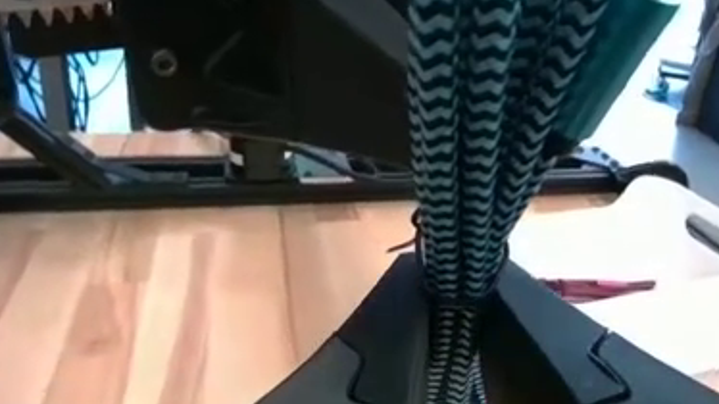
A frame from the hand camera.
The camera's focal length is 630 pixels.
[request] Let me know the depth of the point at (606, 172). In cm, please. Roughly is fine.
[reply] 64 cm
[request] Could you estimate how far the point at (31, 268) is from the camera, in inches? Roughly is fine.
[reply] 19 in
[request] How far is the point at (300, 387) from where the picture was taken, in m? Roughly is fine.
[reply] 0.06 m
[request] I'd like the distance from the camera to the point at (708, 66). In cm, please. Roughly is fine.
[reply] 314 cm
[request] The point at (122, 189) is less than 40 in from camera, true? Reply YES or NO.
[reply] YES
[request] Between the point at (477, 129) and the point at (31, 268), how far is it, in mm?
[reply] 478 mm
